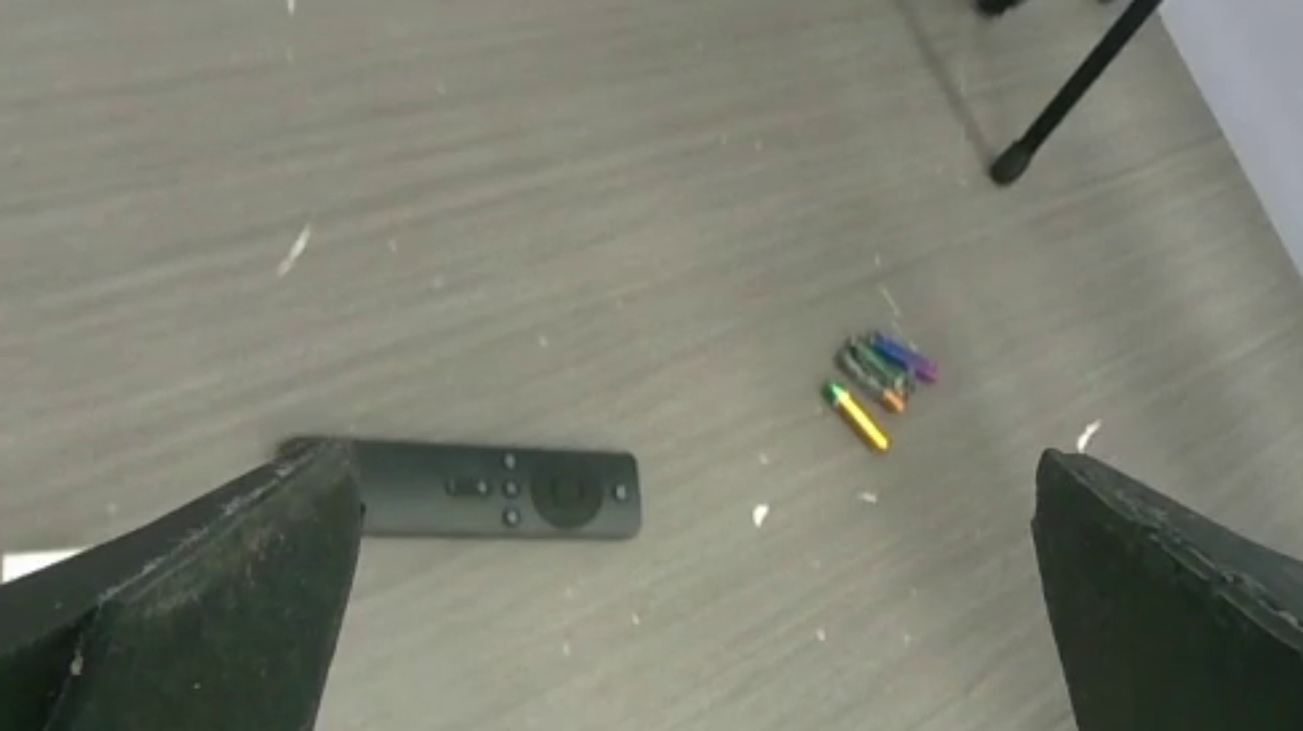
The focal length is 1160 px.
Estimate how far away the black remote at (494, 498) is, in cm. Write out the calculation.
Physical size: about 3.8 cm
Opposite edges: (493, 538), (496, 447)
Size in the image = sqrt((496 - 493)^2 + (538 - 447)^2) = 91 px
Depth = focal length * physical size / size in the image = 1160 * 3.8 / 91 = 48.4 cm
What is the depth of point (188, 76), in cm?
49.4
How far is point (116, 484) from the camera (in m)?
0.42
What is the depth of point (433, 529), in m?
0.47
